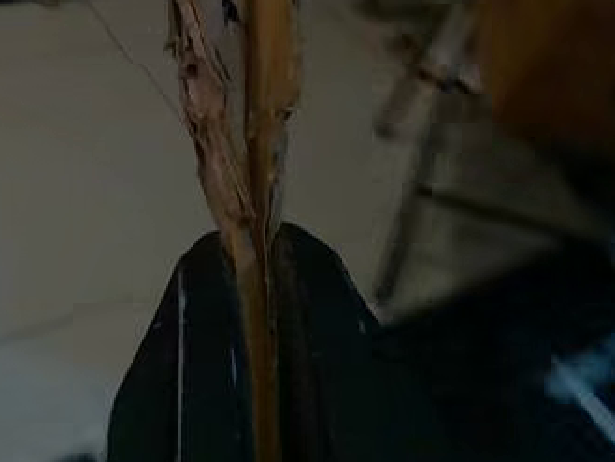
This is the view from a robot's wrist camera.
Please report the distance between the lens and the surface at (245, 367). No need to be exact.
8cm
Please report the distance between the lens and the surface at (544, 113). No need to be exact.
85cm
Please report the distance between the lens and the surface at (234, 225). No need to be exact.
9cm
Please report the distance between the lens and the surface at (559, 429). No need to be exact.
107cm
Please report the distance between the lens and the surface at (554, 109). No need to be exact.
84cm
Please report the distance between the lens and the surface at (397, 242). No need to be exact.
112cm
